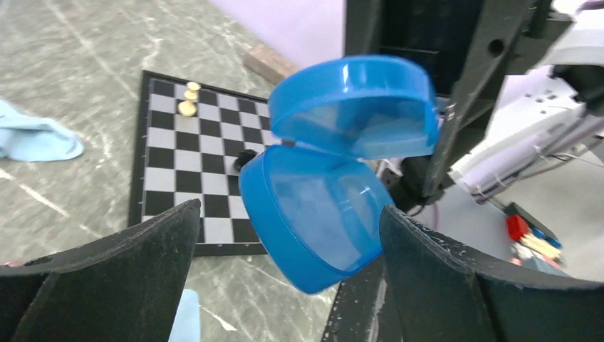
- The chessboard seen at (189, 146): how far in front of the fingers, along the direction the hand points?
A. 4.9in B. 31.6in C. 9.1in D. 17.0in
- C
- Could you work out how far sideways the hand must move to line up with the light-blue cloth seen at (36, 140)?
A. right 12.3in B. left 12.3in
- B
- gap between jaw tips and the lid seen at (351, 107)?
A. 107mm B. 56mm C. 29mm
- B
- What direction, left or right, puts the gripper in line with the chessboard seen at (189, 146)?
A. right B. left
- B
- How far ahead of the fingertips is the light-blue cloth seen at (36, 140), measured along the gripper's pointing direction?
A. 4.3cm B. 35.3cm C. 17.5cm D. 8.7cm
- C
